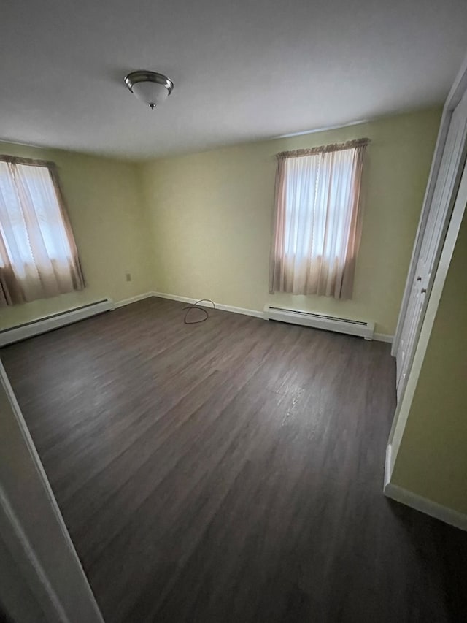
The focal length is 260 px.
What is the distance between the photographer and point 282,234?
3.11 m

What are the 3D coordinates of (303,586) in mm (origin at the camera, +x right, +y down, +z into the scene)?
(286, 1114, 1043)

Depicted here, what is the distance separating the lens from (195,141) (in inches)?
116

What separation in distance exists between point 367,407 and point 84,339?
10.3ft

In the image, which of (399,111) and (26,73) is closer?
(26,73)

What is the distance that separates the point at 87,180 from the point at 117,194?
0.48 metres

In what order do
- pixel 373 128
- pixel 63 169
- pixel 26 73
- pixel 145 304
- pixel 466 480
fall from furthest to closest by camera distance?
1. pixel 145 304
2. pixel 63 169
3. pixel 373 128
4. pixel 26 73
5. pixel 466 480

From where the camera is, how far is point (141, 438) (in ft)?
5.74

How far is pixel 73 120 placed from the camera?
2207 mm

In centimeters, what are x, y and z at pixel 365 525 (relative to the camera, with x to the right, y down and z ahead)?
(64, 103, 123)

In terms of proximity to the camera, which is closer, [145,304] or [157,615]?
[157,615]

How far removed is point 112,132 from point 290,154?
1851mm

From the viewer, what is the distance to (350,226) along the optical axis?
267cm

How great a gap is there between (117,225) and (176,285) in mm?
1314

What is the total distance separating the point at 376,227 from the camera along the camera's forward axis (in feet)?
8.63

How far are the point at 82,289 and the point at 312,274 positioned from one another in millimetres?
3190

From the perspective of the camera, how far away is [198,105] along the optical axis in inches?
78.5

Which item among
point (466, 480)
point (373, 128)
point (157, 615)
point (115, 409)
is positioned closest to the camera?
point (157, 615)

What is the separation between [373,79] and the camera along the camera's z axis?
5.47 feet

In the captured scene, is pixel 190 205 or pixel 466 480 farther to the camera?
pixel 190 205

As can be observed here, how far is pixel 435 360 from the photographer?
1111 mm

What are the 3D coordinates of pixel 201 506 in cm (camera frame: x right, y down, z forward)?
(-17, 101, 133)

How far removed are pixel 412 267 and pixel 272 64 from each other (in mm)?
1980
